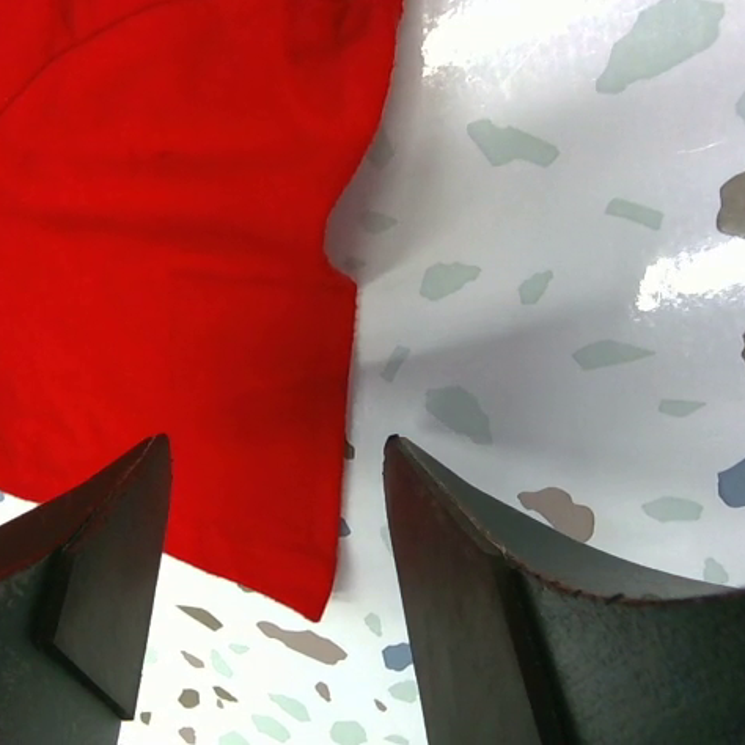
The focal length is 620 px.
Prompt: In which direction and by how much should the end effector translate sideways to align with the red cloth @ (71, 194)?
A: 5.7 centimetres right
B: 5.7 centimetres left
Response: B

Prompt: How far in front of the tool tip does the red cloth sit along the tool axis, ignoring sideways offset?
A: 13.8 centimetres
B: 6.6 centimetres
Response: B

